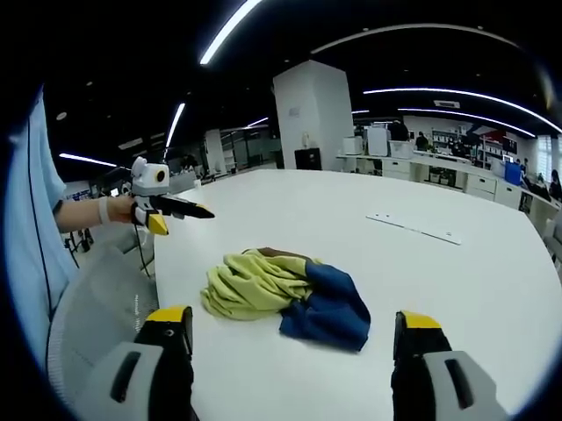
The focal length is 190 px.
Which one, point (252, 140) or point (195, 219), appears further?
point (252, 140)

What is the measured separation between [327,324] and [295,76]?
3485 millimetres

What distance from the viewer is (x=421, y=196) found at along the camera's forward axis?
0.62 meters

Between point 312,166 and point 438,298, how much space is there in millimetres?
2665

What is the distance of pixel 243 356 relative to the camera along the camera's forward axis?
0.19 meters

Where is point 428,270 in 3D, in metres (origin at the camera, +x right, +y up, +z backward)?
(0.261, -0.088, -0.270)

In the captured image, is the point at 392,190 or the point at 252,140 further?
the point at 252,140

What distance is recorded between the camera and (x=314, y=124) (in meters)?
2.58

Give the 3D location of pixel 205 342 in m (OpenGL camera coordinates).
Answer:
(-0.123, -0.172, -0.208)

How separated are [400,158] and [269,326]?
2.40 m

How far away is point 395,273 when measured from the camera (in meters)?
0.29

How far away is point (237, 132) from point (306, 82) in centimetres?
364.4

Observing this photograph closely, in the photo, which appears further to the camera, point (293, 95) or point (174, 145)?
point (174, 145)

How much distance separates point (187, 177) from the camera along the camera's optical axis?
218.8 centimetres

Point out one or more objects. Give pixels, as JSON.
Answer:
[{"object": "white band", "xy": [103, 210]}]

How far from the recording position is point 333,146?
2762 millimetres

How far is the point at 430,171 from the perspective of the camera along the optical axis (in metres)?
3.53

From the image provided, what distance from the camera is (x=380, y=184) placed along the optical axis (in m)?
0.82
